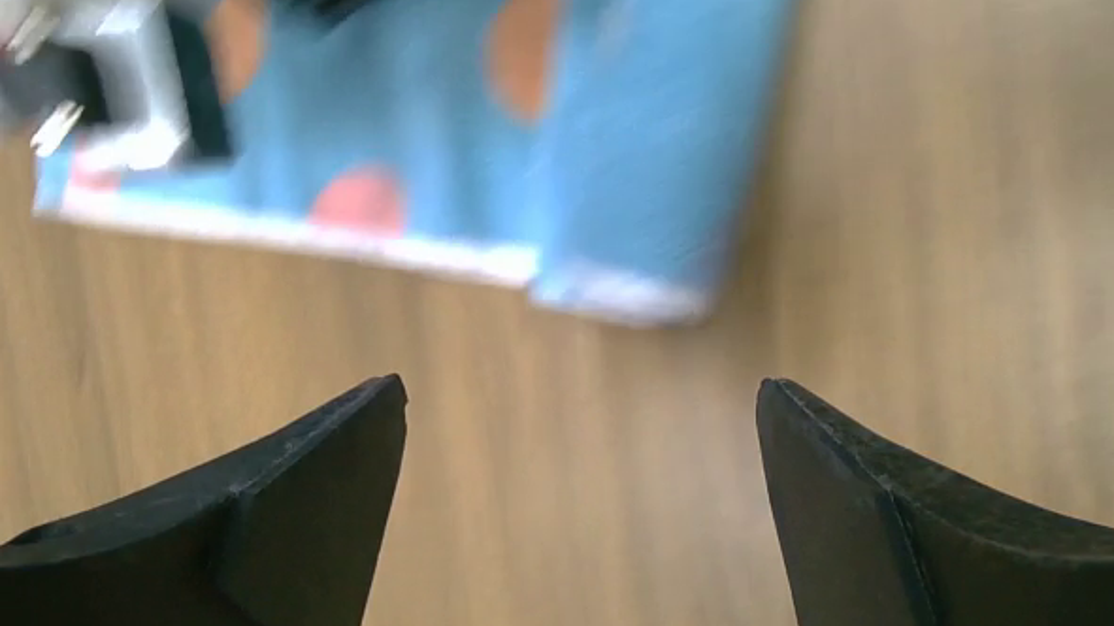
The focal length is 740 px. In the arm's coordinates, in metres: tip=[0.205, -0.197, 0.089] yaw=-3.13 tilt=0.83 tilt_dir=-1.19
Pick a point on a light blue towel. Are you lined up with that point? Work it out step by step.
Light blue towel: at (530, 125)
Going straight down, the gripper lands at: (686, 331)
Offset right in the picture ≈ -0.049 m
Offset up in the picture ≈ 0.063 m
Picture right, in the arm's axes = (cos(yaw), sin(yaw)) = (cos(-3.13), sin(-3.13)) = (-1.000, -0.012)
Picture up, in the arm's axes = (-sin(yaw), cos(yaw)) = (0.012, -1.000)
Move = offset right · picture right + offset up · picture up = -0.049 · (-1.000, -0.012) + 0.063 · (0.012, -1.000) = (0.050, -0.062) m
New position = tip + move = (0.205, -0.197) + (0.050, -0.062) = (0.255, -0.259) m
Distance to move = √(0.050² + (-0.062)²) = 0.080 m
Lined up (within 0.02 m)? 0.080 ≥ 0.02, so no
